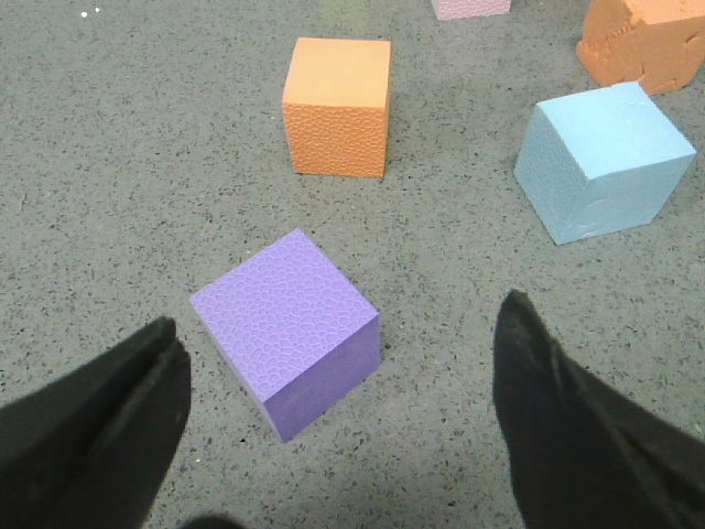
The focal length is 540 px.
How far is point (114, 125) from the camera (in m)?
0.387
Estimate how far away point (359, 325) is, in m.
0.225
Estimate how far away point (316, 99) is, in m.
0.305
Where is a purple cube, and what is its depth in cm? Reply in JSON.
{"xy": [288, 326], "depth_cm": 22.6}
